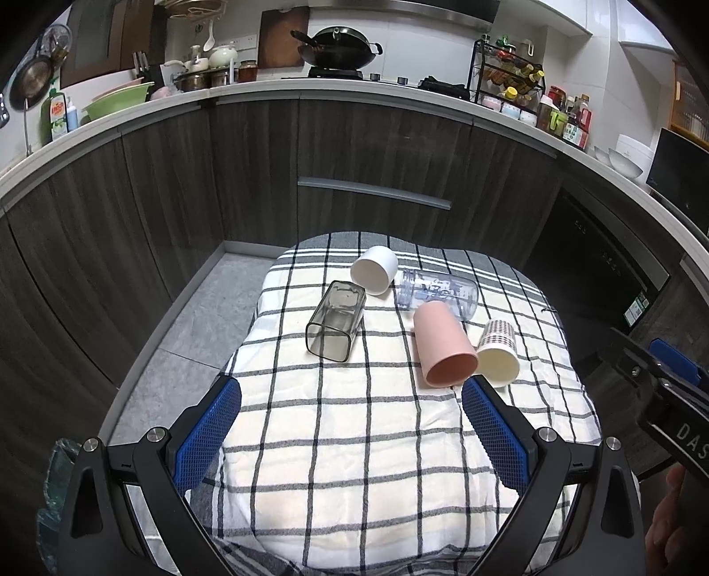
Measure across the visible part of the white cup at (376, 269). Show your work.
Physical size ≈ 6.3 cm
Edges: (360, 256), (391, 282)
Size in the image = √((391 − 360)² + (282 − 256)²) = 40 px
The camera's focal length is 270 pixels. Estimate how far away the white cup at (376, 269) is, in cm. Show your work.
Distance from the camera = focal length × physical size ÷ size in the image = 270 × 6.3 ÷ 40 = 42.5 cm
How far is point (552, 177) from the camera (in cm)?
74.5
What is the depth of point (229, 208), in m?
1.075
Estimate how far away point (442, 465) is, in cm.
25.9
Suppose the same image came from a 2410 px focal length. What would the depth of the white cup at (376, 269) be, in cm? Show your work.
Distance from the camera = focal length × physical size ÷ size in the image = 2410 × 6.3 ÷ 40 = 379.6 cm
